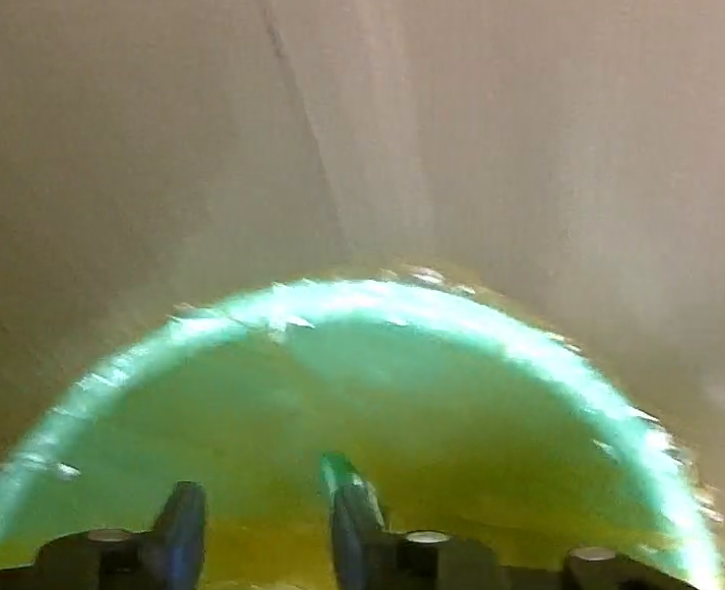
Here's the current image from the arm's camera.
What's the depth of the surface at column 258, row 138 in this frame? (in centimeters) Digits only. 29.5
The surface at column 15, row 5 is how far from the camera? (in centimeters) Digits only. 19.9
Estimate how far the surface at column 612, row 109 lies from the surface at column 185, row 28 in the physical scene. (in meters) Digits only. 0.142
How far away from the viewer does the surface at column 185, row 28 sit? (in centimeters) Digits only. 24.2
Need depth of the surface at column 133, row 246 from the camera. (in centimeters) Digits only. 29.4
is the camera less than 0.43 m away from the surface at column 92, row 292 yes
